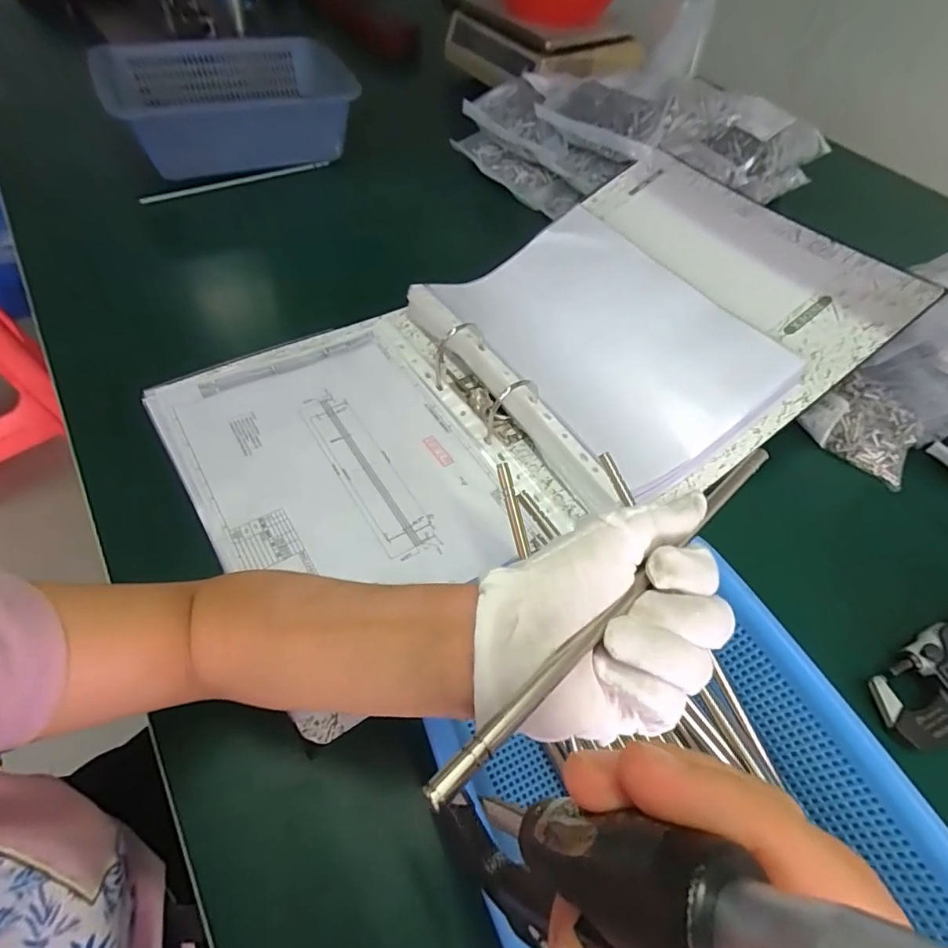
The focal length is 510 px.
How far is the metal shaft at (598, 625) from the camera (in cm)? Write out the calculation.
Opposite edges: (766, 453), (429, 801)
Physical size: about 19.9 cm
Size in pixels = sqrt((766 - 429)^2 + (801 - 453)^2) = 484 px
Distance from the camera = focal length * physical size / size in pixels = 510 * 19.9 / 484 = 21.0 cm
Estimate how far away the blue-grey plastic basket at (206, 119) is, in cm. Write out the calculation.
Opposite edges: (100, 102), (360, 88)
Physical size: about 34.7 cm
Size in pixels = sqrt((360 - 100)^2 + (102 - 88)^2) = 260 px
Distance from the camera = focal length * physical size / size in pixels = 510 * 34.7 / 260 = 68.1 cm
